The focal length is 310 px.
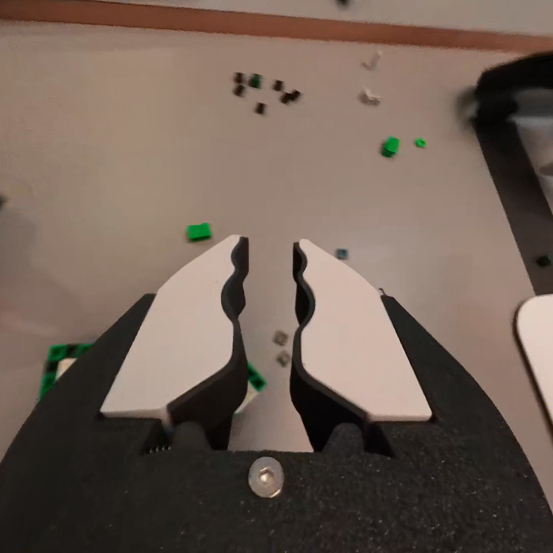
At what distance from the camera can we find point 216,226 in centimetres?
23.1

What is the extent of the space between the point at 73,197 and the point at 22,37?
17.3cm

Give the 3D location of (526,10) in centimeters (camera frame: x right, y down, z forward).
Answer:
(28.5, -30.3, 34.4)

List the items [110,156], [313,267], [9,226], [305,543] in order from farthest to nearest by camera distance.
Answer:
[110,156] → [9,226] → [313,267] → [305,543]

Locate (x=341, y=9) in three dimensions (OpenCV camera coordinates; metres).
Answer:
(0.065, -0.269, 0.300)

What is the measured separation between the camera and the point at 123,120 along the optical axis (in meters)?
0.248

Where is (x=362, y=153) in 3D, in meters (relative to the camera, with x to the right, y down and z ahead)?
(0.077, -0.110, 0.272)

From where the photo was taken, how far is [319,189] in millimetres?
254

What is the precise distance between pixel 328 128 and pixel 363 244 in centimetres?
11.5

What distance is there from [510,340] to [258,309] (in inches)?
7.52

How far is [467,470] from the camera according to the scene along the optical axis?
56mm

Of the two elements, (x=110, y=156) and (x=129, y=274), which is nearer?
(x=129, y=274)

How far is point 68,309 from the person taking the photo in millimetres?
199

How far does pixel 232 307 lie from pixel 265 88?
0.851 ft

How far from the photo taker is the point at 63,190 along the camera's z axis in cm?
22.2

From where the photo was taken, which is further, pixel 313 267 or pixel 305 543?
pixel 313 267

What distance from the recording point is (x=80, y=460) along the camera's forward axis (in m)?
0.055

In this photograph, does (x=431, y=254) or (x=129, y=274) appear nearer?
(x=129, y=274)

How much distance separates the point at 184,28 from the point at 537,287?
1.285ft

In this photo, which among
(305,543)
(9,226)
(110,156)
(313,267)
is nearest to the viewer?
(305,543)

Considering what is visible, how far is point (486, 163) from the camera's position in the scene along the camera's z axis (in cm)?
28.8

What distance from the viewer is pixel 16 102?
0.781 ft

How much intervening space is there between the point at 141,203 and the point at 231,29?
205mm
